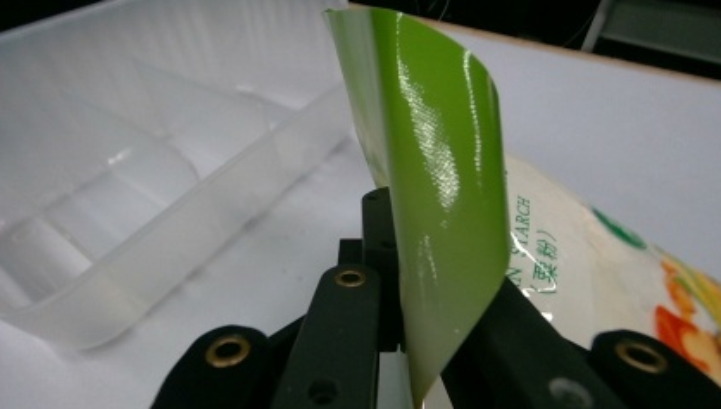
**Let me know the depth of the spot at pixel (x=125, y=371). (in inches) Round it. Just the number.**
7

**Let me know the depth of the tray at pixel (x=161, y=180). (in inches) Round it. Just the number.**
9

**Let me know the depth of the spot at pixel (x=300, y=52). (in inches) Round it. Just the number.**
11

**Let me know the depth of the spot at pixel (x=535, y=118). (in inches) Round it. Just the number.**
11

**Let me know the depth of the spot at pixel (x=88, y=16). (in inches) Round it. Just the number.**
9

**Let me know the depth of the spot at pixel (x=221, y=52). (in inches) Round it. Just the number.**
12

